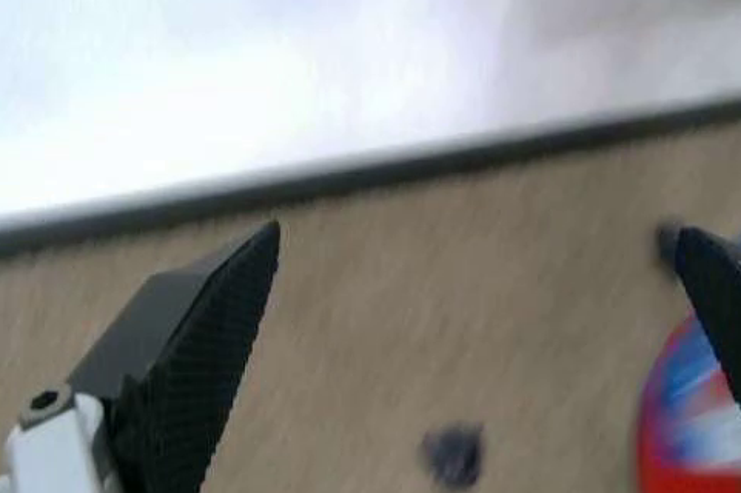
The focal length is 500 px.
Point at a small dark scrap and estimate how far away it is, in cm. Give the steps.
Pixel: (455, 449)
Opposite edges: (428, 460), (481, 456)
Apparent span = sqrt((481 - 428)^2 + (460 - 456)^2) = 53 px
Actual span ≈ 5.4 cm
Depth = focal length * actual span / apparent span = 500 * 5.4 / 53 = 50.9 cm
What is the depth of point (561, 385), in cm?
53.6
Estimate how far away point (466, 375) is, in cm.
52.6
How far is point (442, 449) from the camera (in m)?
0.50
